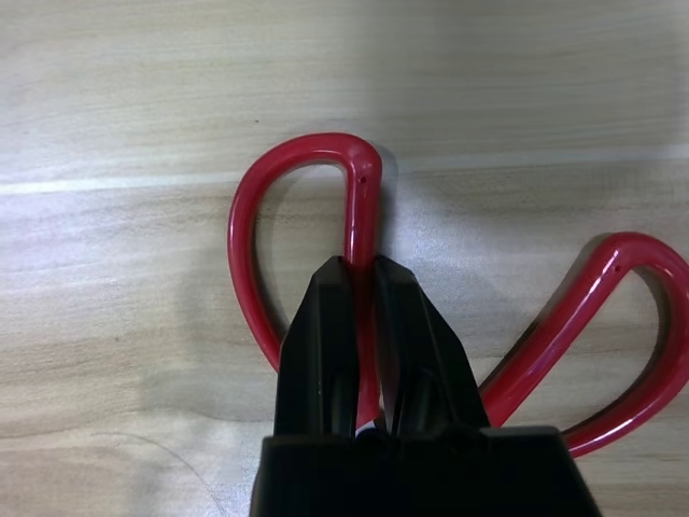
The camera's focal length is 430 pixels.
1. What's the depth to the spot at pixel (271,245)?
14.0 cm
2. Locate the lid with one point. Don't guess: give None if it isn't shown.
None
